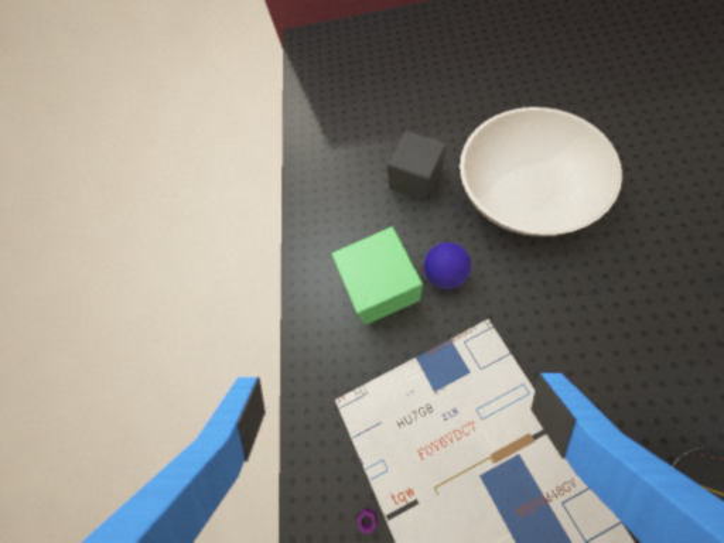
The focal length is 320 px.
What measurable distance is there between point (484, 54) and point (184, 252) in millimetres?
1095

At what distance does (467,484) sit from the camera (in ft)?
0.719

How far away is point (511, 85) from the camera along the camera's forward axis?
1.149 feet

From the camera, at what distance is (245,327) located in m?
1.002

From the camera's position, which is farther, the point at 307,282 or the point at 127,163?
the point at 127,163

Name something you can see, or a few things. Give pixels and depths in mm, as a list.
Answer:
- book (468, 453): 225 mm
- nut (362, 525): 232 mm
- block (378, 276): 241 mm
- bowl (540, 171): 307 mm
- ball (447, 265): 253 mm

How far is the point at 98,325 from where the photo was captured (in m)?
1.070

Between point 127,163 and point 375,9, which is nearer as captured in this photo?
point 375,9

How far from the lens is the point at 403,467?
0.227m

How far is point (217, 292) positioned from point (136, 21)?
5.218 feet

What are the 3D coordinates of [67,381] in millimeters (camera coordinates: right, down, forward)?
(-954, 354, 1020)

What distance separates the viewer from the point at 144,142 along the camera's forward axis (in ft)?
4.337

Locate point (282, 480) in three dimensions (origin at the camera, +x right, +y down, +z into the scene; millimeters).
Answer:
(-64, 167, 253)

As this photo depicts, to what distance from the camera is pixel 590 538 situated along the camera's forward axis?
0.661 ft

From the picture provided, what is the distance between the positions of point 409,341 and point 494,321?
0.245ft

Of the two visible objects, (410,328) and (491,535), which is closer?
(491,535)

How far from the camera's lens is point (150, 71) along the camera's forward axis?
4.805 ft

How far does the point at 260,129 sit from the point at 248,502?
4.144 feet
